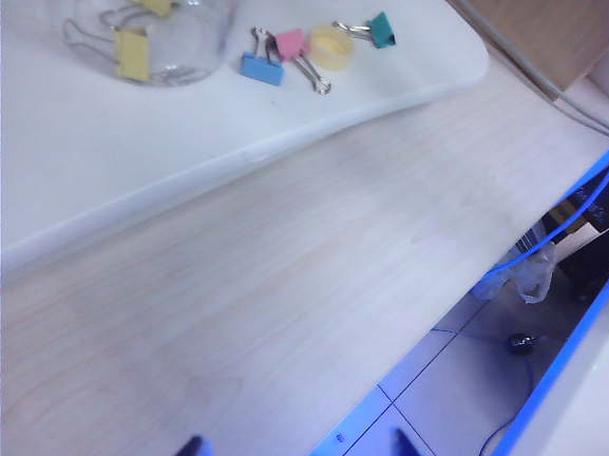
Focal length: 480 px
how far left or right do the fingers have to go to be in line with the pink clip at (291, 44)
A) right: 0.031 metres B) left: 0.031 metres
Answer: B) left: 0.031 metres
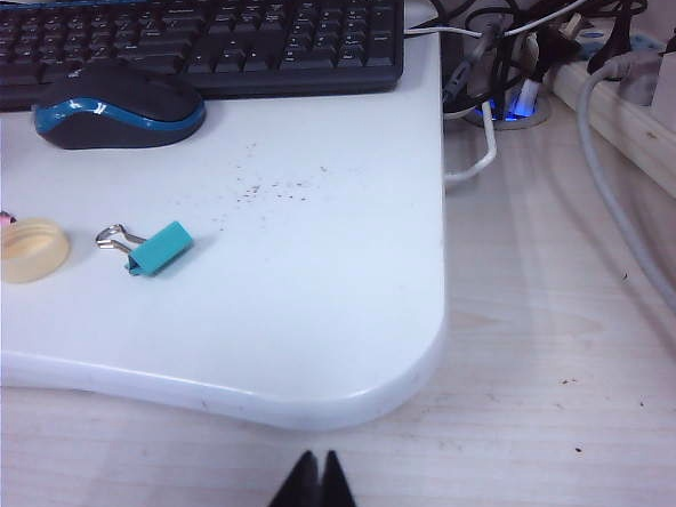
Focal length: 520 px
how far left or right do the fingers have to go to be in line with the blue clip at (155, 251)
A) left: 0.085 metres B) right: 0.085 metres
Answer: A) left: 0.085 metres
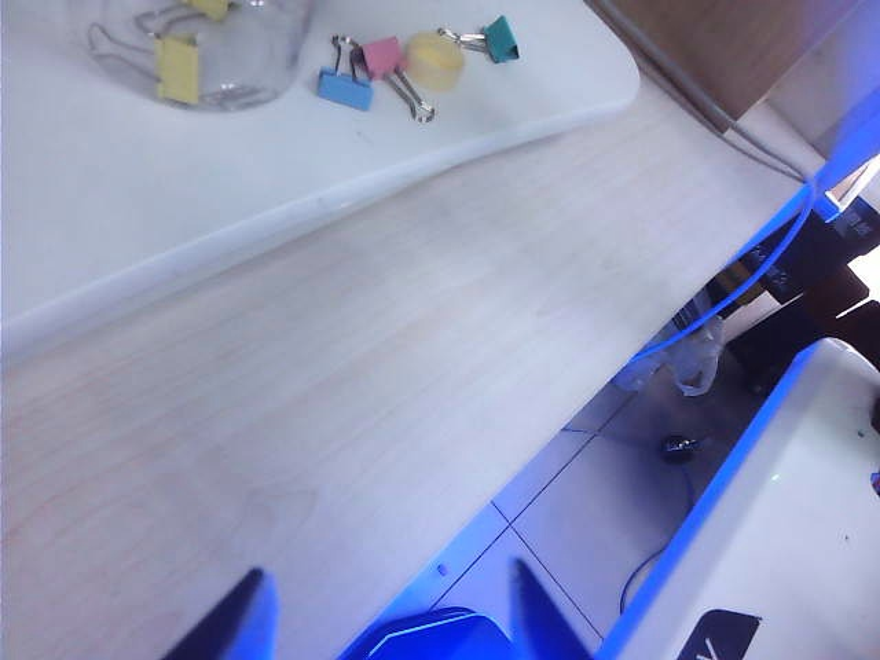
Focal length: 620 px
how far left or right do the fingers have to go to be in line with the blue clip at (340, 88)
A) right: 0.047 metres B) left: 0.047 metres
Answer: B) left: 0.047 metres
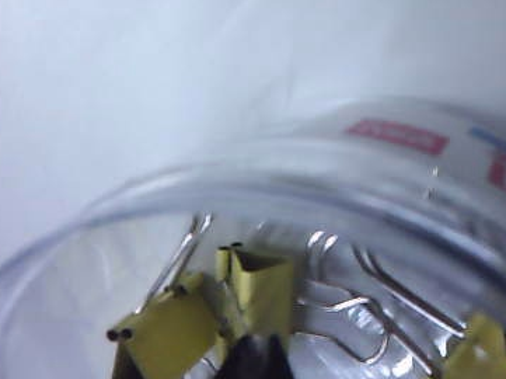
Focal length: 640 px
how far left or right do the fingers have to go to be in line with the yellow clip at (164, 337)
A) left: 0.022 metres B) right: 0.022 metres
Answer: A) left: 0.022 metres
